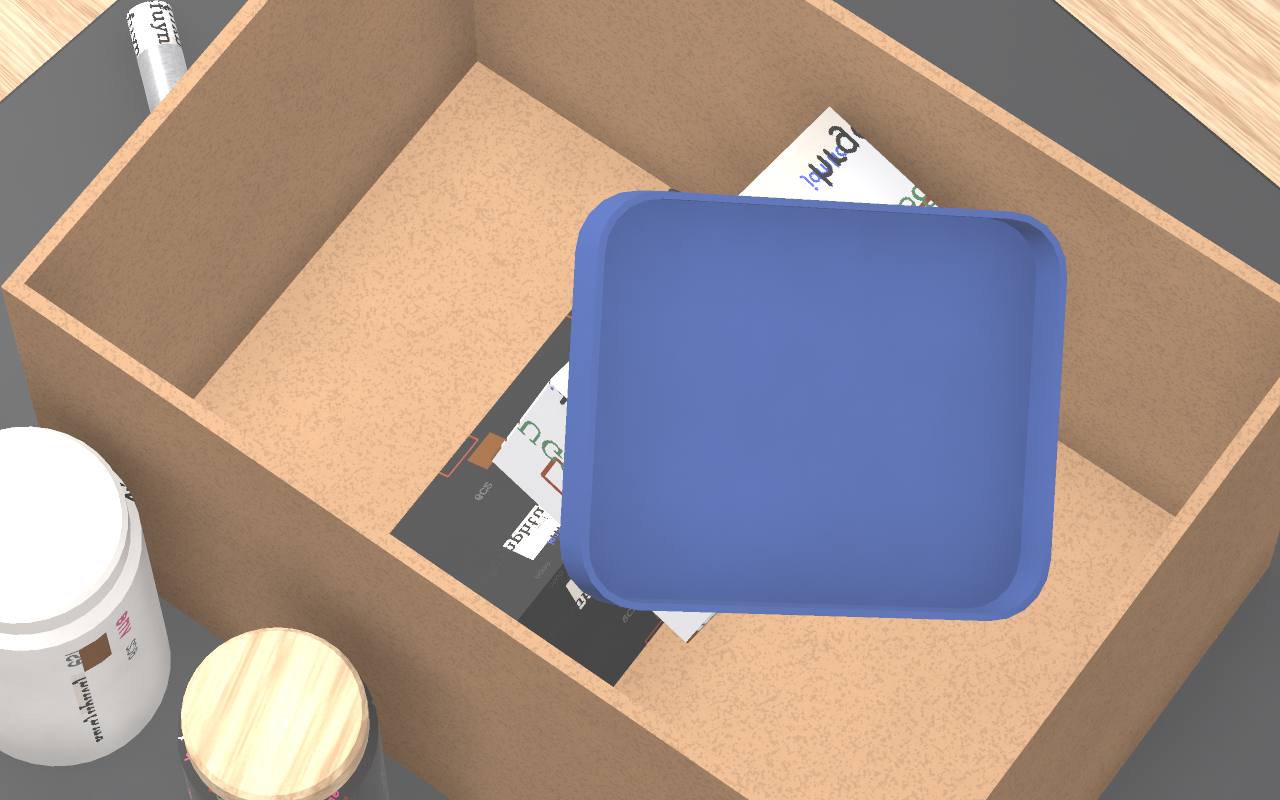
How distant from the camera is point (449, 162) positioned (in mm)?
2026

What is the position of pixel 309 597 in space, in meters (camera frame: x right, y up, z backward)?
(-0.118, -0.070, -1.826)

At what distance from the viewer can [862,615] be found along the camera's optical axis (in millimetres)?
1746

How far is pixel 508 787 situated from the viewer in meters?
1.858

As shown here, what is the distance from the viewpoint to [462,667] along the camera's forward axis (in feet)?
5.823

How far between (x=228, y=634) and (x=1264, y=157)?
3.913ft

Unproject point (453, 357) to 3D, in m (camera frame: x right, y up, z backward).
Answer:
(-0.072, 0.017, -1.991)

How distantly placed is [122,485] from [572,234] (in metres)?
0.257

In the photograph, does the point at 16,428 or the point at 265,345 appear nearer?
the point at 16,428

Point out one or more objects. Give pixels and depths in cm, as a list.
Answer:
- tray (812, 407): 176.0 cm

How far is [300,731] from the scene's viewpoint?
1788 mm

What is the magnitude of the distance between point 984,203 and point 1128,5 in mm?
1199

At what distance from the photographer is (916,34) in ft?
6.732

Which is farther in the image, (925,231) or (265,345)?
(265,345)

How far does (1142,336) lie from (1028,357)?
0.083m

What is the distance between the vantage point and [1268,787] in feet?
6.304

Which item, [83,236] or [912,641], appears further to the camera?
[912,641]

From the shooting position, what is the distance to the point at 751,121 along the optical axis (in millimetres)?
1921
